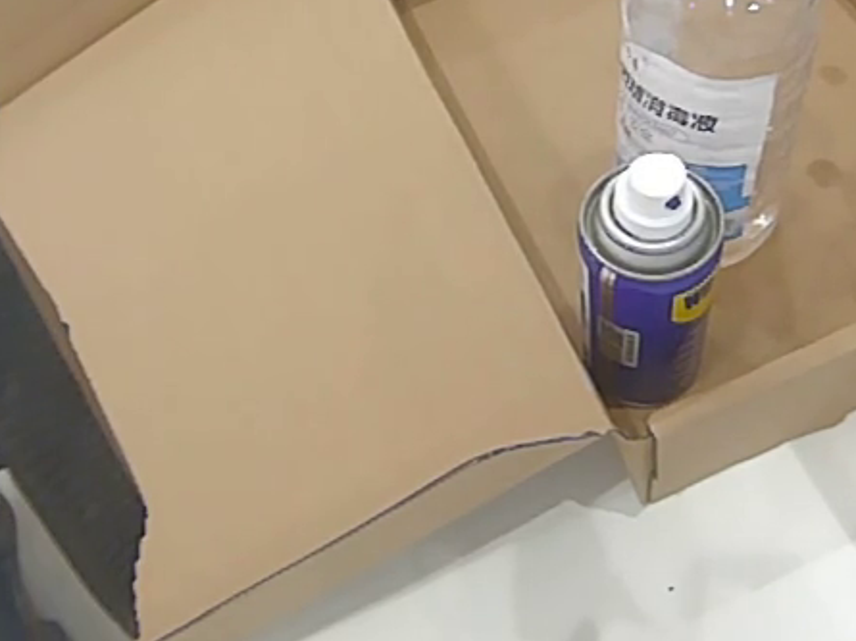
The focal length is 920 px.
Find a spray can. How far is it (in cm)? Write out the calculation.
Location: (651, 228)
Opposite edges: (583, 279), (712, 279)
Span in pixels = 712 - 583 = 129 px
Physical span: about 3.9 cm
Distance from the camera = focal length * physical span / span in pixels = 920 * 3.9 / 129 = 27.8 cm
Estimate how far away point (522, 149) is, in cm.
41.7
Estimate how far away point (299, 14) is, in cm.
40.4
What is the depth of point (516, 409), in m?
0.283
